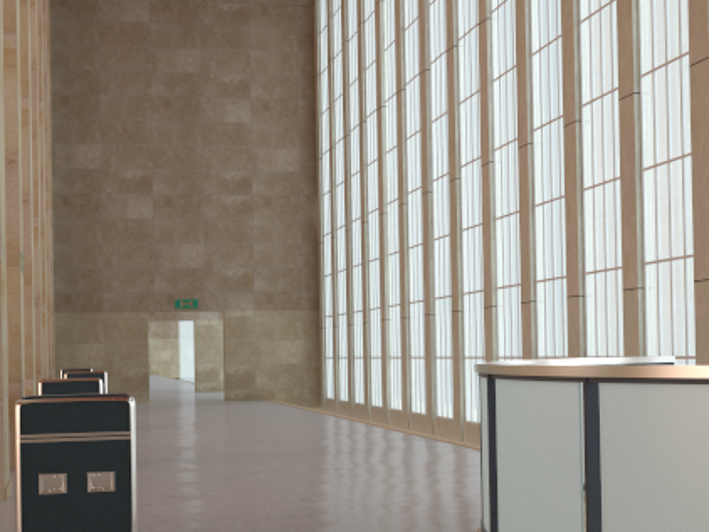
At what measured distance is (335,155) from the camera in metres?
58.9

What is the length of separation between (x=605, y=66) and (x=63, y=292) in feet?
121

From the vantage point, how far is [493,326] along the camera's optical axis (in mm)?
35752

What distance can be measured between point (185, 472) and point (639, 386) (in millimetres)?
15430

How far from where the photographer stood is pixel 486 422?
530 inches

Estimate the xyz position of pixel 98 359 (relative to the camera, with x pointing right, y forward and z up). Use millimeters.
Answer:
(-10188, 60912, -3802)

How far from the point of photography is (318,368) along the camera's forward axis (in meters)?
62.4

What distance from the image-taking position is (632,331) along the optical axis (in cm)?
2643

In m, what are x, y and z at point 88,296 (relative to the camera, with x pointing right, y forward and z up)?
(-10.58, 61.02, -1.24)

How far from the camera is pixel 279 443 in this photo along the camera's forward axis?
31.5 metres

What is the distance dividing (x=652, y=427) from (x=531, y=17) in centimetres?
2414

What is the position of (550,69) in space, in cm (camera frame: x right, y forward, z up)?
(418, 3167, 420)

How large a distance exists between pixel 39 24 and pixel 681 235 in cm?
2790

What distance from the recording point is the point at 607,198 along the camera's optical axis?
2817 centimetres

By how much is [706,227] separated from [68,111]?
4207 cm

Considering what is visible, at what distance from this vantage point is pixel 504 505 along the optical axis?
1246cm

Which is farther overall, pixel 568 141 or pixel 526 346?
pixel 526 346

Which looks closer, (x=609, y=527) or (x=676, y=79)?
(x=609, y=527)

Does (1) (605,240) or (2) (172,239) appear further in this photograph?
(2) (172,239)

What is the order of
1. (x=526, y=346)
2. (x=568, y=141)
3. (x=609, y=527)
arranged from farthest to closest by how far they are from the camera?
(x=526, y=346) → (x=568, y=141) → (x=609, y=527)

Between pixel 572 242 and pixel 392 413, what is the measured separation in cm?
1920

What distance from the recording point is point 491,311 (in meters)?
35.9

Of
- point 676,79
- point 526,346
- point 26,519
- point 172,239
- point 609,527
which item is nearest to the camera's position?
point 609,527
